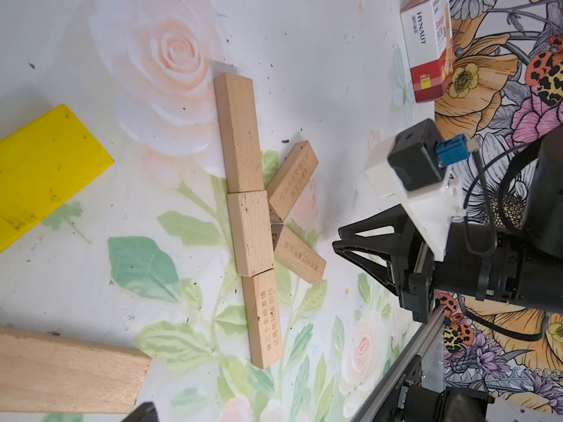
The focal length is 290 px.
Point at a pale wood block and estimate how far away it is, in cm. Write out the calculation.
Position in the image: (261, 284)
Edge pixels: (258, 274), (268, 366)
Span in the image = sqrt((268 - 258)^2 + (366 - 274)^2) = 93 px
Physical span: about 7.4 cm
Depth = focal length * physical span / span in the image = 290 * 7.4 / 93 = 23.1 cm
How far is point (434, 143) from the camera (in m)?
0.193
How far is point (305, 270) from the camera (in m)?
0.281
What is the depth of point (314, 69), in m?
0.294
